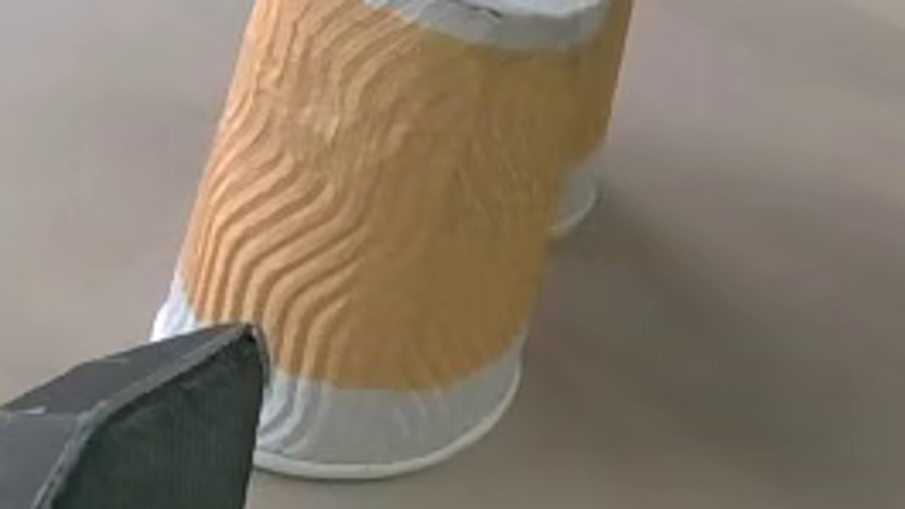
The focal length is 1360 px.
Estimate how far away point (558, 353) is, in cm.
27.2
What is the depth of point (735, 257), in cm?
32.7
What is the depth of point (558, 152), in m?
0.234
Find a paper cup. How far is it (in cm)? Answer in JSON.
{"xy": [394, 134], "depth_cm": 20.8}
